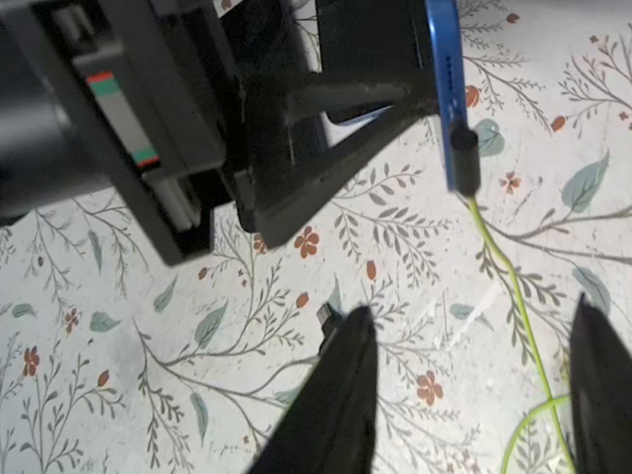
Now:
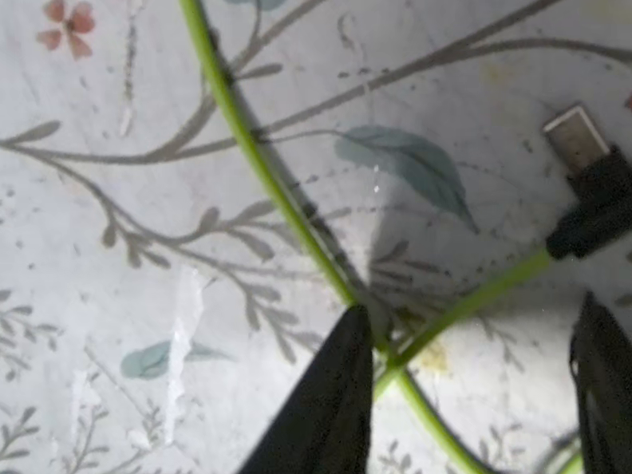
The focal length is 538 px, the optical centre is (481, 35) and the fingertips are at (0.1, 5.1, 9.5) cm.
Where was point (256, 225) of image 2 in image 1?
[530, 282]
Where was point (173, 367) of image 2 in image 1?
[468, 319]
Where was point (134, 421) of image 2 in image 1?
[440, 333]
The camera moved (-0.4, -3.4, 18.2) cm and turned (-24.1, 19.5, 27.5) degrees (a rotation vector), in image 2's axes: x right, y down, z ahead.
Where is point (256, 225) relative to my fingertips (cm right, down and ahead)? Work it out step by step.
In image 1: (530, 282)
Lens distortion: small, but non-square pixels can throw off triangulation
Estimated depth ≈ 9.7 cm
Right of the camera ≈ -4.0 cm
Down from the camera ≈ 3.2 cm
Offset = (right, down, depth) - fingertips = (-4.0, 3.2, 9.7) - (0.1, 5.1, 9.5) = (-4.1, -1.9, 0.2) cm
Would closing now pinch that exact spot? maybe
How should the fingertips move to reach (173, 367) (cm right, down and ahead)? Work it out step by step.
In image 1: (468, 319)
Lens distortion: small
Without the rotation = (468, 319) rotated by (24.1, -19.5, -27.5) degrees = (367, 99)
Disparity in y = 99 - 367 = -268 px
Pixels from centre = 99 - 35 = 64 px
Depth = (focal length × move down - pixels from centre × move ahead) / disparity = (538 × (-3.4) - 64 × 18.2) / (-268) = (-1829.2 - 1164.8) / (-268) = -2994 / (-268) = 11.2 cm
Right of the camera ≈ -6.4 cm
Down from the camera ≈ 6.5 cm
Offset = (right, down, depth) - fingertips = (-6.4, 6.5, 11.2) - (0.1, 5.1, 9.5) = (-6.5, 1.4, 1.7) cm
Would closing now pinch that exact spot? no
